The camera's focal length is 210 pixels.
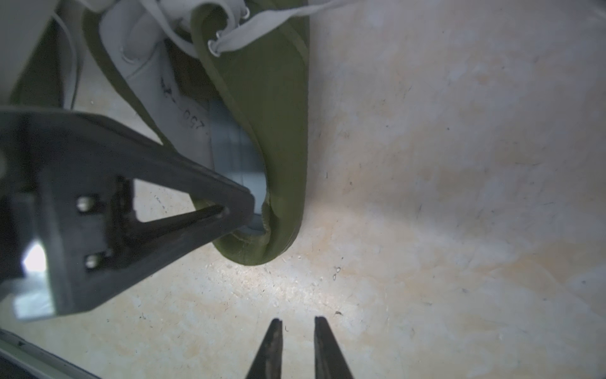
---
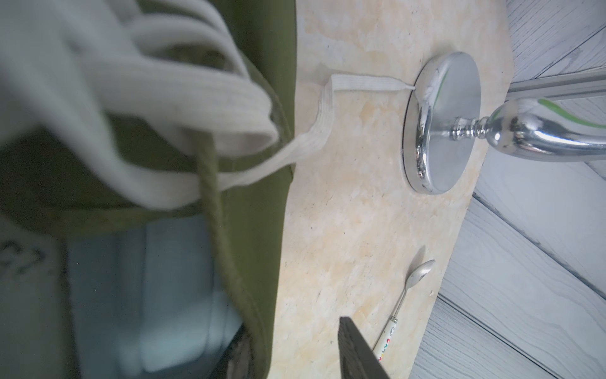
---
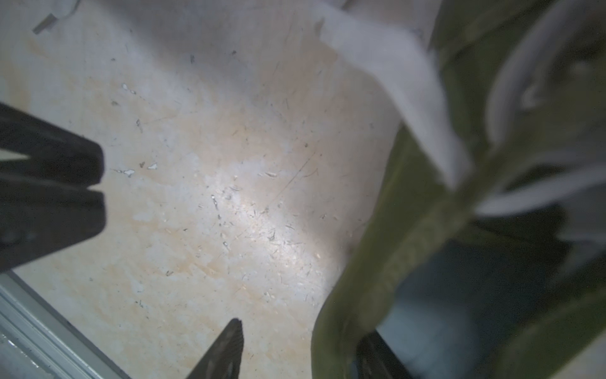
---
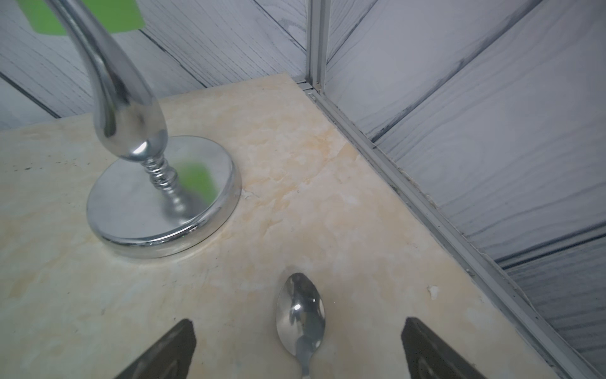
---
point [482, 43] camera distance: 21.3 cm.
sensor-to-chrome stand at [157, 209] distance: 19.4 cm.
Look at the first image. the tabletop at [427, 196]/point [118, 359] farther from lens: Point [118, 359].
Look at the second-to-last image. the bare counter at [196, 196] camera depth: 15.0 cm.
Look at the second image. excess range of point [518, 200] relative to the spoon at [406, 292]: 10.9 cm.
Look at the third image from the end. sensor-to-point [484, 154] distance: 40.3 cm.
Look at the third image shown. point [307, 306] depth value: 15.2 cm.
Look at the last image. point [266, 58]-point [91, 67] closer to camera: Point [91, 67].
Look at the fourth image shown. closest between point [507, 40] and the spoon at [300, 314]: The spoon at [300, 314].
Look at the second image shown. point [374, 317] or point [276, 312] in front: Point [276, 312].
